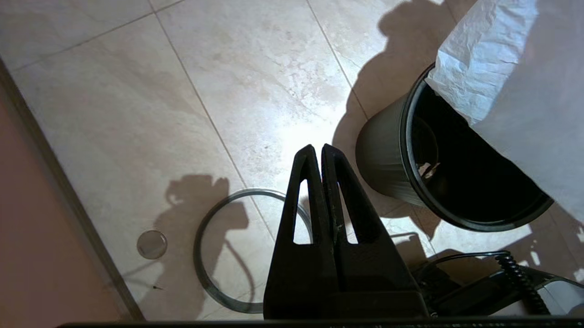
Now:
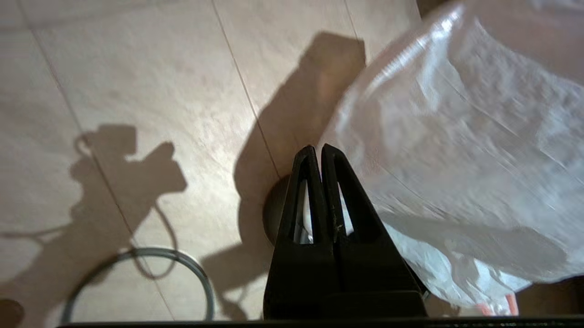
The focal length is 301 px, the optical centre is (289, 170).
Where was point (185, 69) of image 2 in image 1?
[272, 27]
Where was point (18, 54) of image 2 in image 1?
[145, 33]
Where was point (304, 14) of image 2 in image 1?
out of view
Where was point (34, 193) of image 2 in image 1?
[164, 144]
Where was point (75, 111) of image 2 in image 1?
[188, 74]
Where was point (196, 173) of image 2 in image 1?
[289, 120]
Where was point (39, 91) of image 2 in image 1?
[161, 61]
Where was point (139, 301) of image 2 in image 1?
[251, 237]
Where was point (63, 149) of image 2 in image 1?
[181, 106]
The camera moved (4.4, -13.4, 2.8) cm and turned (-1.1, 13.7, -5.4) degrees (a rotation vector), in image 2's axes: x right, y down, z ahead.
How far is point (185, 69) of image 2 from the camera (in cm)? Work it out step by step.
In image 1: (272, 27)
Lens distortion: small
With the camera's turn undone = (272, 27) rotated by (1.1, -13.7, 5.4) degrees = (212, 10)
Parallax in y = 10 - 69 = -59 px
Pixels from centre = 10 - 170 = -160 px
Depth = (focal length * move down - pixels from centre * move ahead) / parallax = (301 * (-13.4) - (-160) * 2.8) / (-59) = (-4033.4 - (-448)) / (-59) = -3585.4 / (-59) = 60.8 cm
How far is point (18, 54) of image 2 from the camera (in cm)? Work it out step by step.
In image 1: (145, 33)
Lens distortion: small
With the camera's turn undone = (145, 33) rotated by (1.1, -13.7, 5.4) degrees = (58, -16)
Parallax in y = -16 - 54 = -70 px
Pixels from centre = -16 - 170 = -186 px
Depth = (focal length * move down - pixels from centre * move ahead) / parallax = (301 * (-13.4) - (-186) * 2.8) / (-70) = (-4033.4 - (-520.8)) / (-70) = -3512.6 / (-70) = 50.2 cm
